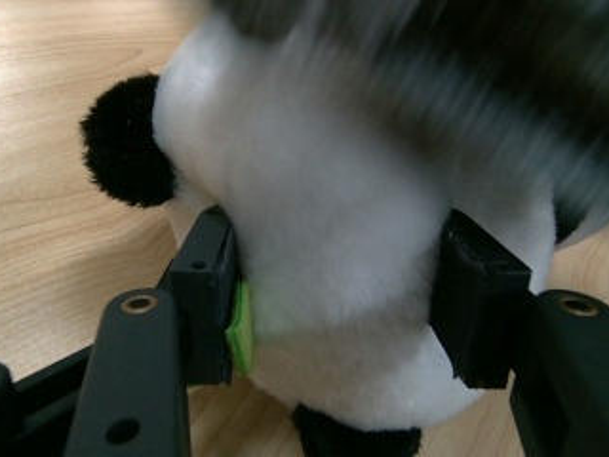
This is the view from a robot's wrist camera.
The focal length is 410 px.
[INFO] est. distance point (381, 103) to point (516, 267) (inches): 1.8
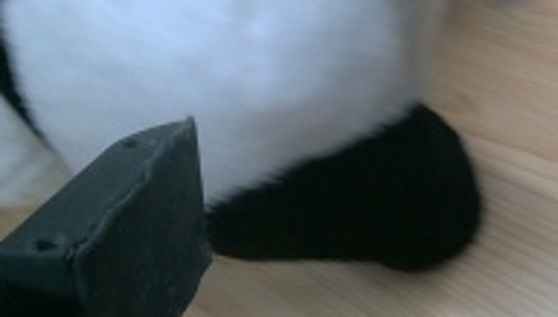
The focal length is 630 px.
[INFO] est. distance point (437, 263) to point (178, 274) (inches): 4.6
